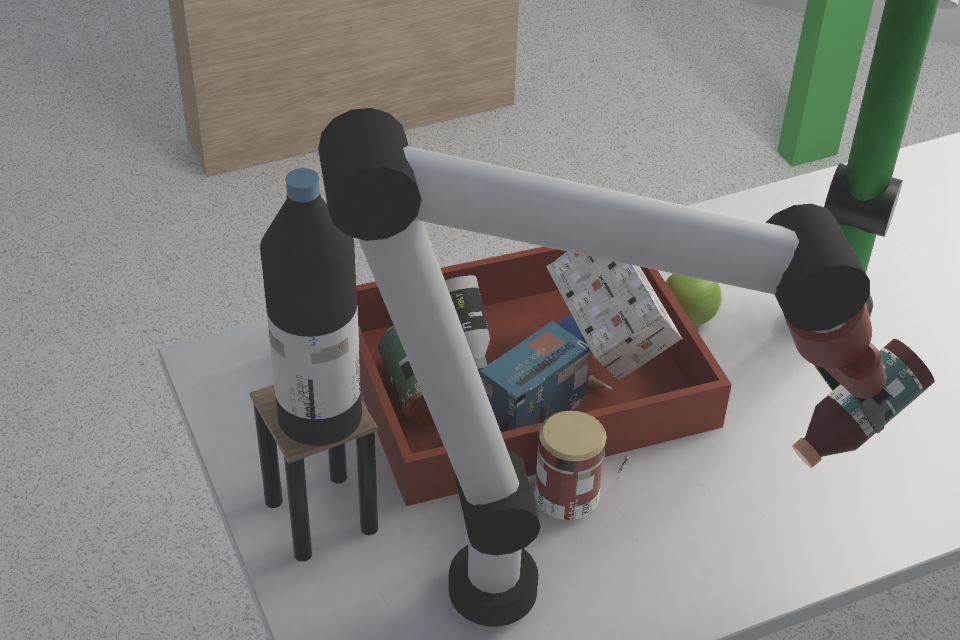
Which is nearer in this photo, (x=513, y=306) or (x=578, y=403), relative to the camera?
(x=578, y=403)

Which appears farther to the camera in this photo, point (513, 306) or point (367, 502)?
point (513, 306)

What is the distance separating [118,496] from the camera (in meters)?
2.709

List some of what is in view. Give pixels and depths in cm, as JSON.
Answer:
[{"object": "box", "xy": [537, 378], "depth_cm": 168.1}]

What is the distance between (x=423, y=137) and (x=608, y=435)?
195.8cm

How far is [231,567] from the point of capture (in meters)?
2.597

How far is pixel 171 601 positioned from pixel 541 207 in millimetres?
1611

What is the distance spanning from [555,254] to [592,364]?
0.157 meters

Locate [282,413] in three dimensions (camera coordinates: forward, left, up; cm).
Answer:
(148.7, 20.1, -9.5)

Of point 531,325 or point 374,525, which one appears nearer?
point 374,525

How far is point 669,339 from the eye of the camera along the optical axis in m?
1.725

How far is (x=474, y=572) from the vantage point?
5.011 ft

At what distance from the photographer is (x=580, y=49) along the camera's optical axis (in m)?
3.851

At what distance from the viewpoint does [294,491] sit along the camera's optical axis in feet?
4.996

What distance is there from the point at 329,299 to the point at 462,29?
2.179 m

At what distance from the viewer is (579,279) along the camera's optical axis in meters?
1.769

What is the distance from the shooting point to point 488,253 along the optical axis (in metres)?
3.239

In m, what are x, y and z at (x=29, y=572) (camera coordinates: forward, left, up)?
(2.579, 0.796, -0.446)
